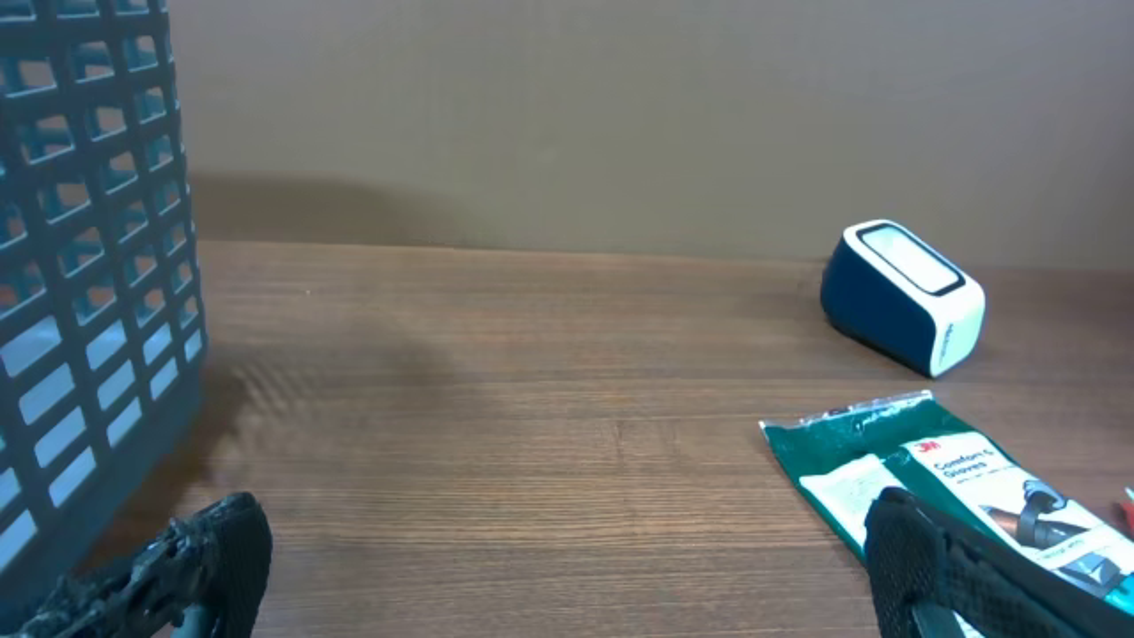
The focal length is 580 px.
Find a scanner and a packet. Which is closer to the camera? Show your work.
Scanner: pixel (900, 296), depth ≈ 45.1 cm
Packet: pixel (938, 479), depth ≈ 33.1 cm
Comparison: 33.1 < 45.1
Closer to the camera: packet
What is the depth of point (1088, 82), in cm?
57.7
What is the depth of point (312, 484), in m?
0.32
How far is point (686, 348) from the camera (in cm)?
47.6
